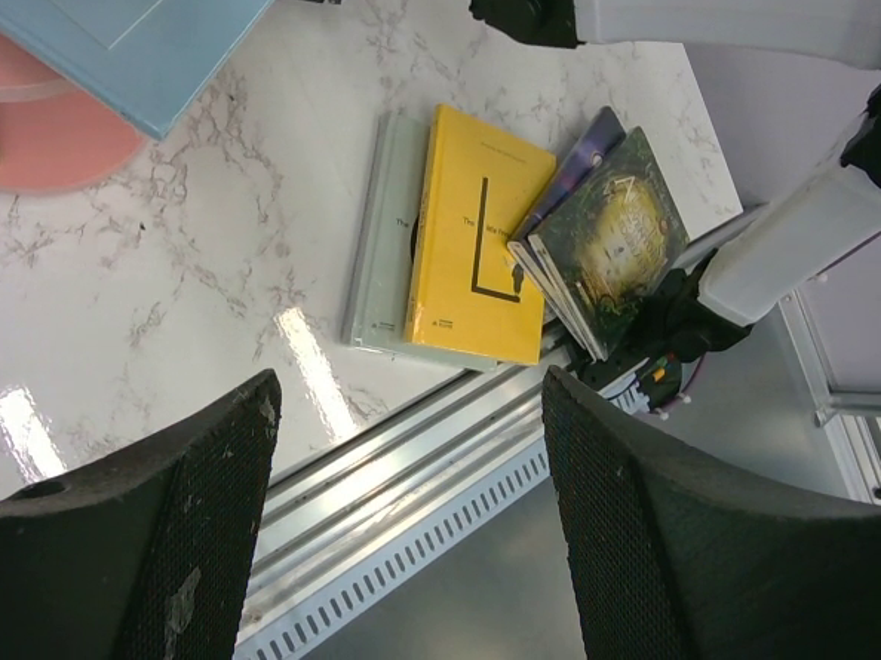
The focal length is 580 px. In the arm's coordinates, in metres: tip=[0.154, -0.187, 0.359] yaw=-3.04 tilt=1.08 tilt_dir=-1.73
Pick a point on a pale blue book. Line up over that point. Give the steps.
Pale blue book: at (137, 25)
Where the gripper would land: (223, 387)
Offset right in the picture ~ -0.072 m
Offset up in the picture ~ 0.150 m
Picture right, in the arm's axes = (cos(yaw), sin(yaw)) = (cos(-3.04), sin(-3.04)) = (-0.995, -0.101)
Picture up, in the arm's axes = (-sin(yaw), cos(yaw)) = (0.101, -0.995)
Move = offset right * picture right + offset up * picture up = -0.072 * (-0.995, -0.101) + 0.150 * (0.101, -0.995) = (0.087, -0.142) m
New position = tip + move = (0.154, -0.187) + (0.087, -0.142) = (0.241, -0.329) m
Distance to move = sqrt(0.087**2 + (-0.142)**2) = 0.167 m
Lined up before the move (within 0.02 m)? 0.167 >= 0.02, so no
